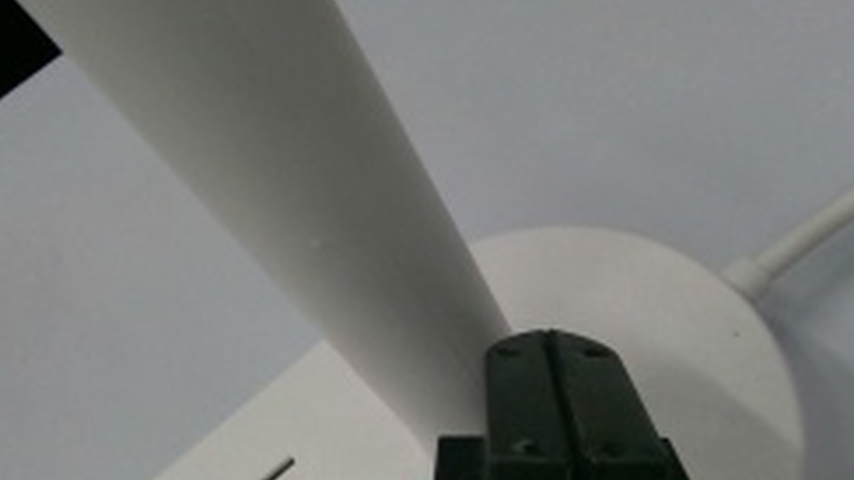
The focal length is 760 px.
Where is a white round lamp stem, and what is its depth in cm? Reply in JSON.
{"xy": [183, 5], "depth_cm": 5.8}
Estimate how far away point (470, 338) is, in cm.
8.4
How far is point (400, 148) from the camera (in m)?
0.08
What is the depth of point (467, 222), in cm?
21.6
